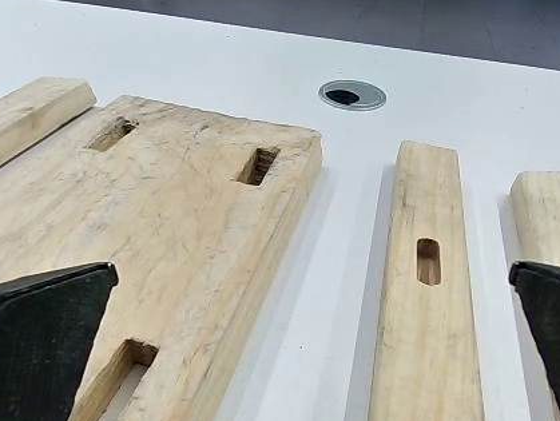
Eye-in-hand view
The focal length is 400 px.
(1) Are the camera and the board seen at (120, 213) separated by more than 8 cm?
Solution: Yep
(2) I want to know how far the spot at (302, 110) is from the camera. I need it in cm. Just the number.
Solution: 33.7
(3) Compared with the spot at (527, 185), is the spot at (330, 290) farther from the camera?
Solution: Nope
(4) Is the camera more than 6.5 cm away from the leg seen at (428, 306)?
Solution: Yep
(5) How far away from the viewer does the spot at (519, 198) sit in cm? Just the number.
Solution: 22.6
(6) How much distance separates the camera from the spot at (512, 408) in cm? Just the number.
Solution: 14.5
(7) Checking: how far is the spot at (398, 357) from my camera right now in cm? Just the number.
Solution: 13.9
